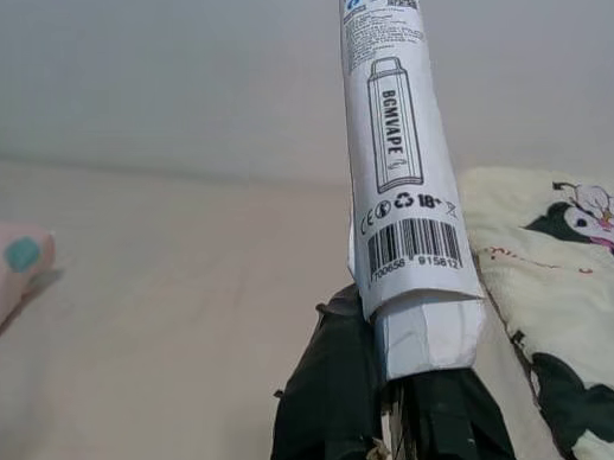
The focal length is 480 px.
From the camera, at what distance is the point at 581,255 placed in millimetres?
681

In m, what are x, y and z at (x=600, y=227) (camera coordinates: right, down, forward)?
(0.484, -0.004, 0.765)

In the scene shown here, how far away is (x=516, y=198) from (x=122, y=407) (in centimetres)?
66.5

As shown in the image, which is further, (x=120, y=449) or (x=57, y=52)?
(x=57, y=52)

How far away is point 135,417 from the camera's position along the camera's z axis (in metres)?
0.48

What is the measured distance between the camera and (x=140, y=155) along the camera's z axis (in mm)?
914

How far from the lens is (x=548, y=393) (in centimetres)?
49.7

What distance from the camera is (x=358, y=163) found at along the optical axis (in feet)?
0.34

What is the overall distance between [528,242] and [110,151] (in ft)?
2.46

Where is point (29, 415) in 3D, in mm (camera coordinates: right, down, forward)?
(-275, 184, 475)

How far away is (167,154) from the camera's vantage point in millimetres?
909

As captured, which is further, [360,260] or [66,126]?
[66,126]

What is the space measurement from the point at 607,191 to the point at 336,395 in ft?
3.06

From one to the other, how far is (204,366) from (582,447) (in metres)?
0.40

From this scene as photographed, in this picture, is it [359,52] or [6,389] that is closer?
[359,52]

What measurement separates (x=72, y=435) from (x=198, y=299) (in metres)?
0.22

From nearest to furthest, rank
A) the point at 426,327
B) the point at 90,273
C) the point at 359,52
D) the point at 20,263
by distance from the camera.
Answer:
1. the point at 426,327
2. the point at 359,52
3. the point at 20,263
4. the point at 90,273

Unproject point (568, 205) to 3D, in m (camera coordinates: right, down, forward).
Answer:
(0.444, -0.041, 0.793)

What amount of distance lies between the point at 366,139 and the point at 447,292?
4.3cm

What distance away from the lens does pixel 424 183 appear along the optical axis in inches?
3.59

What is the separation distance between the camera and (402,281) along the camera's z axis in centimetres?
7.7

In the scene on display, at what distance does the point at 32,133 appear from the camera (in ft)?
2.98

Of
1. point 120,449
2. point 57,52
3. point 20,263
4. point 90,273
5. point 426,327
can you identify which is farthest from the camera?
point 57,52
